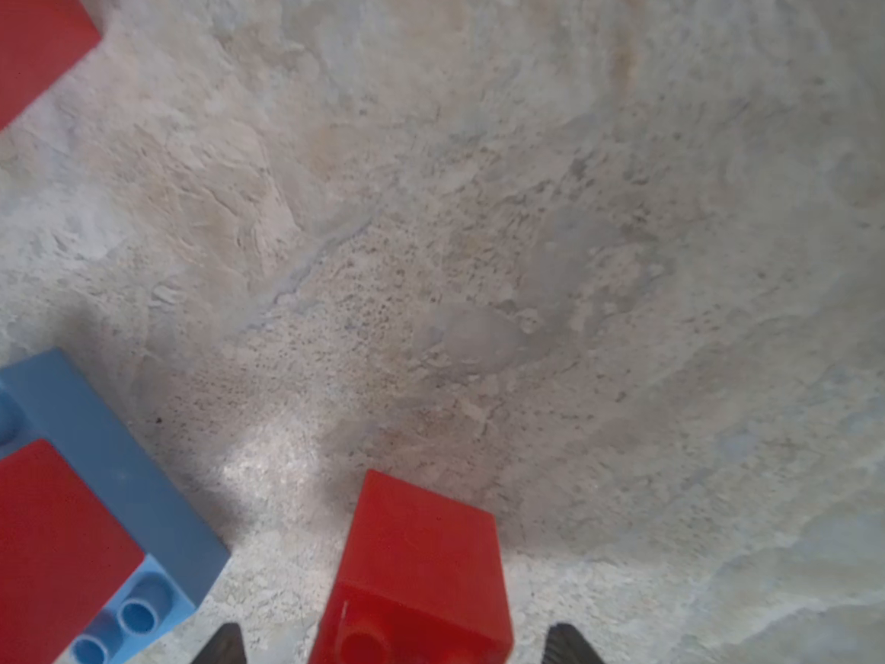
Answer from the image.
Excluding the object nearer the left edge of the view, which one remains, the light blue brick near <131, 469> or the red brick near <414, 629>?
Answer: the red brick
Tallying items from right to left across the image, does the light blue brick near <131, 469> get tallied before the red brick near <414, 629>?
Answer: no
